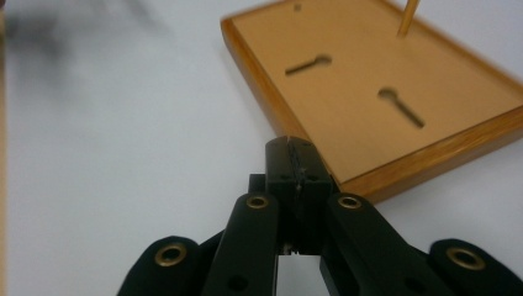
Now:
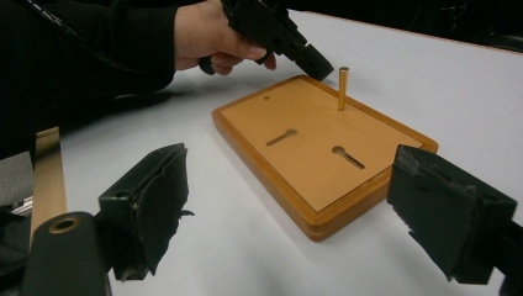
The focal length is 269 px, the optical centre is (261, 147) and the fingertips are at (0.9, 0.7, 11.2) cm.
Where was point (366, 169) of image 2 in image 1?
[427, 129]
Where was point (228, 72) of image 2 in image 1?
out of view
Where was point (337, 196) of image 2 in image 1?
[375, 163]
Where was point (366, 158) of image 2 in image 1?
[430, 112]
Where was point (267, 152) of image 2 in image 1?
[284, 83]
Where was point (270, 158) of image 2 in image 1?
[287, 93]
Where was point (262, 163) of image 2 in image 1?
[274, 98]
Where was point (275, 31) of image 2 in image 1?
out of view
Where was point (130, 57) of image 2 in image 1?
out of view
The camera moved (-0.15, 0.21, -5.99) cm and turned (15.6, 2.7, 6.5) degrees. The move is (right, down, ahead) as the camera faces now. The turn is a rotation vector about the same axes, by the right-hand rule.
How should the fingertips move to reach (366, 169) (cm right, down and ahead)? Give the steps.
In image 1: (427, 129)
Lens distortion: small
With the camera's turn undone = (427, 129) rotated by (-15.6, -2.7, -6.5) degrees = (413, 184)
Disparity in x = 413 - 366 = 47 px
Pixels from centre = 413 - 261 = 152 px
Depth = (focal length * move right - pixels from centre * move ahead) / disparity = (269 * (-0.15) - 152 * (-5.99)) / 47 = (-40.35 - (-910.48)) / 47 = 870.13 / 47 = 18.5 cm
Right of the camera = (x - centre x) * depth / focal length = (366 - 261) * 18.5 / 269 = 7.2 cm
Down from the camera = (y - centre y) * depth / focal length = (169 - 147) * 18.5 / 269 = 1.5 cm
Offset = (right, down, depth) - fingertips = (7.2, 1.5, 18.5) - (0.9, 0.7, 11.2) = (6.3, 0.8, 7.3) cm
If I closed now, would that point be between the fingertips? no
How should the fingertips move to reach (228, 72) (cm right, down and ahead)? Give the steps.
In image 1: out of view, so can't triangulate
Depth: about 33.9 cm
Right of the camera = (x - centre x) * depth / focal length = (228 - 261) * 33.9 / 269 = -4.2 cm
Down from the camera = (y - centre y) * depth / focal length = (72 - 147) * 33.9 / 269 = -9.5 cm
Offset = (right, down, depth) - fingertips = (-4.2, -9.5, 33.9) - (0.9, 0.7, 11.2) = (-5.1, -10.2, 22.7) cm
If I closed now, would that point be between the fingertips? no
